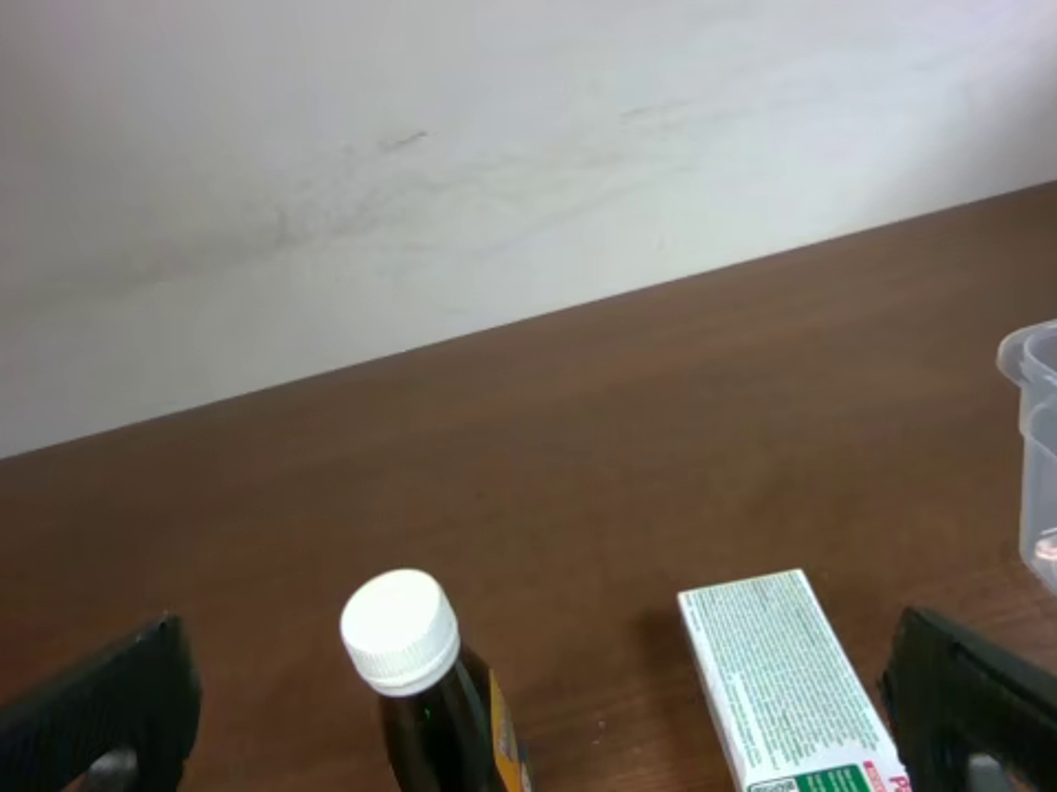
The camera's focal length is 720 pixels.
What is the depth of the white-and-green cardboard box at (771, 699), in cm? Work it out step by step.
True size ≈ 5.1 cm
Opposite edges: (715, 720), (854, 670)
Apparent size = sqrt((854 - 715)^2 + (720 - 670)^2) = 148 px
Depth = focal length * true size / apparent size = 720 * 5.1 / 148 = 24.8 cm
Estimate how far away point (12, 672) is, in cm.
39.4
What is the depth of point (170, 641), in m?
0.089
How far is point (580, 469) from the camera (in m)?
0.431
